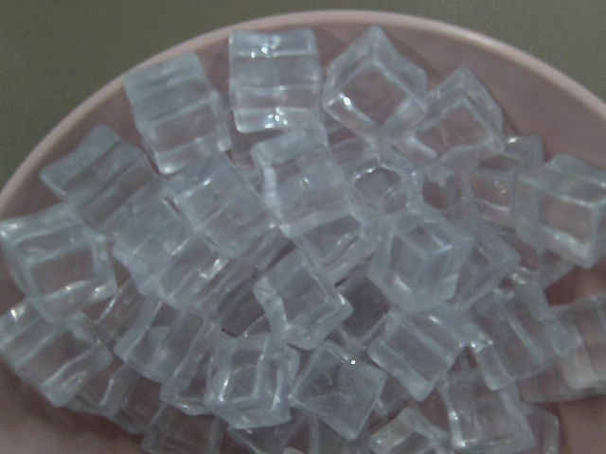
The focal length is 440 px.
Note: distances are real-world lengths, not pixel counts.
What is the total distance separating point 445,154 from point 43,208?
4.99 inches

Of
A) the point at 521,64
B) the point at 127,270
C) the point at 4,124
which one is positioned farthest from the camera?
the point at 4,124

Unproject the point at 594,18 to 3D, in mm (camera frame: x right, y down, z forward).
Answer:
(147, -107, 221)

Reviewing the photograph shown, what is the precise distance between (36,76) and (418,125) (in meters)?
0.208

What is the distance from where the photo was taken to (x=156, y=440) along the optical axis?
0.557ft

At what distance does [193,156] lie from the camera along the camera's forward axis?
0.139 meters

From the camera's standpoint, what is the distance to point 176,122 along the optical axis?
0.133 m

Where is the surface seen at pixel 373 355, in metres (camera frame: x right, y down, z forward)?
(0.024, 0.043, 0.149)

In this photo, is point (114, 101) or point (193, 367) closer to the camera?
point (114, 101)

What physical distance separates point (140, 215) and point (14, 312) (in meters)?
0.050

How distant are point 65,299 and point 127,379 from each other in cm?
4.1

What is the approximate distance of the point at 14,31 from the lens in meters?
0.237

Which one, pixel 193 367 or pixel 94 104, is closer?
pixel 94 104

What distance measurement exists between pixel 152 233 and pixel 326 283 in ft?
0.191

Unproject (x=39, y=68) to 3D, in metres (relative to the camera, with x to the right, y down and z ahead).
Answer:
(-0.140, -0.086, 0.233)

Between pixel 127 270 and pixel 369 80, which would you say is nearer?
pixel 369 80

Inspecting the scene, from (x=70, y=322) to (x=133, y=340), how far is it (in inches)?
0.83

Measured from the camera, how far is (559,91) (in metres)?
0.121

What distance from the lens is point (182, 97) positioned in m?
0.132

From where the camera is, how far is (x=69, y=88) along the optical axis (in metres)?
0.230

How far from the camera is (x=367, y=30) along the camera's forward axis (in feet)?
0.411

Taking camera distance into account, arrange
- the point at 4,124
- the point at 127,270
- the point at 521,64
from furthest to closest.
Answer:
the point at 4,124, the point at 127,270, the point at 521,64

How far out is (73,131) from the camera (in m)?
0.135
